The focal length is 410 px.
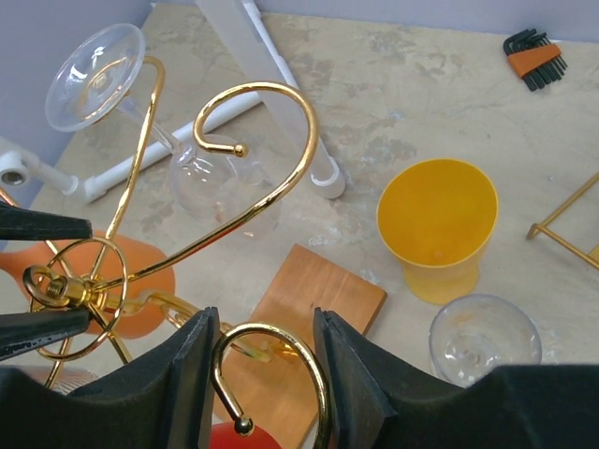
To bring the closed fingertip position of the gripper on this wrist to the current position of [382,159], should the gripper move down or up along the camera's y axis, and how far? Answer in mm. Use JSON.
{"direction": "up", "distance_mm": 108}

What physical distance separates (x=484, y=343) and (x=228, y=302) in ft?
1.108

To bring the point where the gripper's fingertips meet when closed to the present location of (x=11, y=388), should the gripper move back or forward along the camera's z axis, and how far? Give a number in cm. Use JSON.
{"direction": "back", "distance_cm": 11.6}

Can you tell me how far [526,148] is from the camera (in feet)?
1.498

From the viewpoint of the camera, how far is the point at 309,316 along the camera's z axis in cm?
44.7

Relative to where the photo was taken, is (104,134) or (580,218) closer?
(580,218)

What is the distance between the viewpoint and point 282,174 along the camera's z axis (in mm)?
548

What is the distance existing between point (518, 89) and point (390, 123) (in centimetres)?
14.6

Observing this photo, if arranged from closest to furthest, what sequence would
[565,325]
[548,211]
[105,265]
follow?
[105,265] < [565,325] < [548,211]

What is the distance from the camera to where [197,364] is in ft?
0.312

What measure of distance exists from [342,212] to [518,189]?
190 mm

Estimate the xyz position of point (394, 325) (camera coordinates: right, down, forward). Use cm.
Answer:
(10.0, 10.8, 43.5)

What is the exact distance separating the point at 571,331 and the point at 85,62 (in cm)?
44.6

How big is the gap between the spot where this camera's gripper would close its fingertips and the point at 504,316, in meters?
0.146

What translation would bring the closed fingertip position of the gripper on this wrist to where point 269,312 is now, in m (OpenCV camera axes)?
(-0.024, 0.073, 0.318)

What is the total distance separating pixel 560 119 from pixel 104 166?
2.134 feet

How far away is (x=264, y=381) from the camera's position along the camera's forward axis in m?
0.438

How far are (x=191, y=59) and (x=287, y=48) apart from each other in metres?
0.181

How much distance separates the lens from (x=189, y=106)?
652 mm

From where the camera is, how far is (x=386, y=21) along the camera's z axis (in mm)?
580

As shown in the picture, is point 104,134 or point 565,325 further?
point 104,134

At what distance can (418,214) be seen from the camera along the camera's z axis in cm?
34.3

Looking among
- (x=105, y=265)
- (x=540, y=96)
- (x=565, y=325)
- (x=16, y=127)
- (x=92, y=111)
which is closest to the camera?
(x=105, y=265)

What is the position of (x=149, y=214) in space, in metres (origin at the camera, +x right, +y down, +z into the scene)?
(-0.227, -0.015, 0.600)

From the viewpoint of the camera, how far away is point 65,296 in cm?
16.0

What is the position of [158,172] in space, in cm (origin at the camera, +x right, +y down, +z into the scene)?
(-22.1, -8.1, 62.4)

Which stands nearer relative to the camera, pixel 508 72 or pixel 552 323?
pixel 552 323
